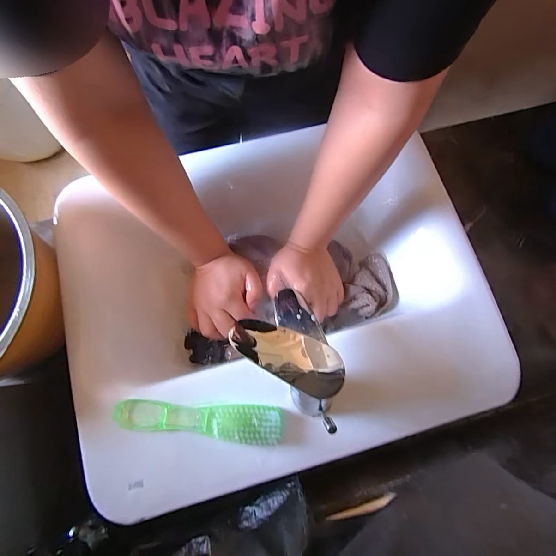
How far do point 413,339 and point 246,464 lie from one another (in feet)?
0.855

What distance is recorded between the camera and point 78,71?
0.267 m

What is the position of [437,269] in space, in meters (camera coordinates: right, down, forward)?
(0.225, -0.012, 0.455)

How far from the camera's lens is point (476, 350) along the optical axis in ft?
1.339

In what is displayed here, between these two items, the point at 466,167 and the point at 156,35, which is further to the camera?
the point at 466,167

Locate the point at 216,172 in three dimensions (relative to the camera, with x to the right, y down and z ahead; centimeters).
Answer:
(-9.4, -16.2, 49.6)

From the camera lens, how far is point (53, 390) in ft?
1.476

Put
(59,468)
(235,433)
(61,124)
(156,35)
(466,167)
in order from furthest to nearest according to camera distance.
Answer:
(466,167) > (59,468) > (235,433) > (61,124) > (156,35)

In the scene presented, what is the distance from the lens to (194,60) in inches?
10.30

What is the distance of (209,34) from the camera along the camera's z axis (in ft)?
0.789

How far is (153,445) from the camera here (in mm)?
374

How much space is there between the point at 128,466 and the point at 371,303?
0.368 meters

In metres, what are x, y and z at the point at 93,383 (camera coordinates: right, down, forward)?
(-0.226, 0.130, 0.396)

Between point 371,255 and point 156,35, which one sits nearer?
point 156,35

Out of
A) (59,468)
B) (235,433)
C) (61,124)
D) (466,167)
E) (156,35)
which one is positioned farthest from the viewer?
(466,167)

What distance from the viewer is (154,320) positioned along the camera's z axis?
1.548ft

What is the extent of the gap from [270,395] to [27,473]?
11.36 inches

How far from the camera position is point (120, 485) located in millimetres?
355

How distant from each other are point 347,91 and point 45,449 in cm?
53.7

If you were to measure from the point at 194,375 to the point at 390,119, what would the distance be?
362 millimetres

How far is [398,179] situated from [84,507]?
620 millimetres

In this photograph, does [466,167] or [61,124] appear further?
[466,167]

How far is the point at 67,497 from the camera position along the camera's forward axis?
15.76 inches
